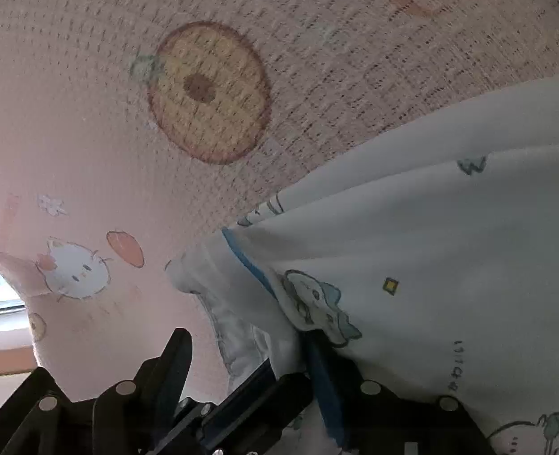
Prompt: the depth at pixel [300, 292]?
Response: I'd estimate 10.3 centimeters.

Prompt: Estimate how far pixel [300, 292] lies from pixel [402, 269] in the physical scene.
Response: Somewhere around 4.2 centimeters.

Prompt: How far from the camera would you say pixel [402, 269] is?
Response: 7.6 centimeters, roughly.

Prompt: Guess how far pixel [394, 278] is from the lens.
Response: I'd estimate 7.8 centimeters.

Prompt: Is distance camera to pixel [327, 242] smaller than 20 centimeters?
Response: yes

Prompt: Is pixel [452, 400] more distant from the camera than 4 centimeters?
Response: yes

